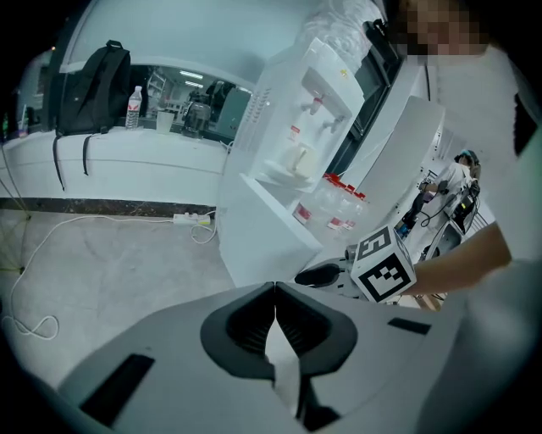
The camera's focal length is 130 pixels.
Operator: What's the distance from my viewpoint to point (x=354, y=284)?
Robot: Approximately 0.151 meters.
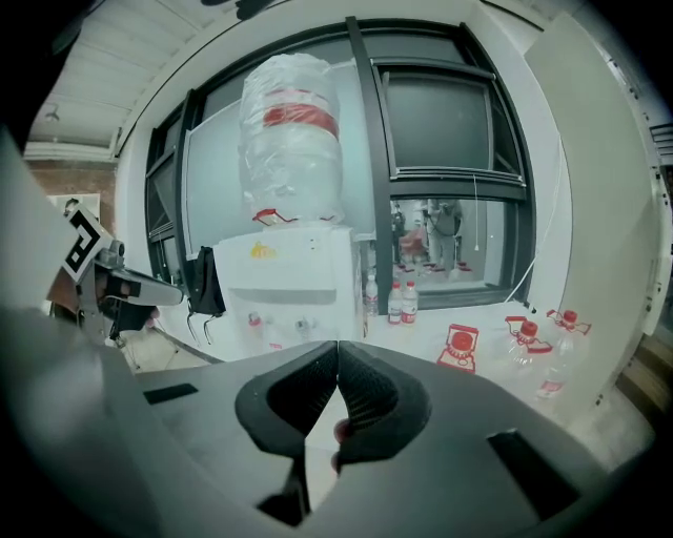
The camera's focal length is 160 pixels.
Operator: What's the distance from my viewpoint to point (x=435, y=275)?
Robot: Approximately 0.915 meters.
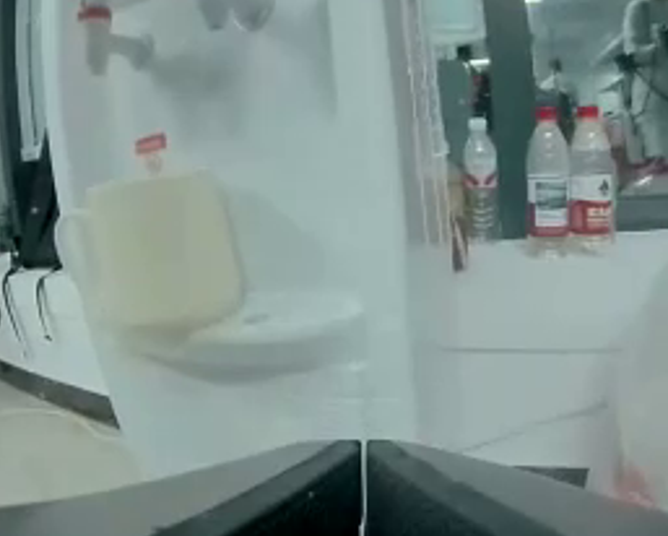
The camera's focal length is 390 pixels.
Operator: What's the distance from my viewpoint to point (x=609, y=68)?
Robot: Approximately 0.661 meters.
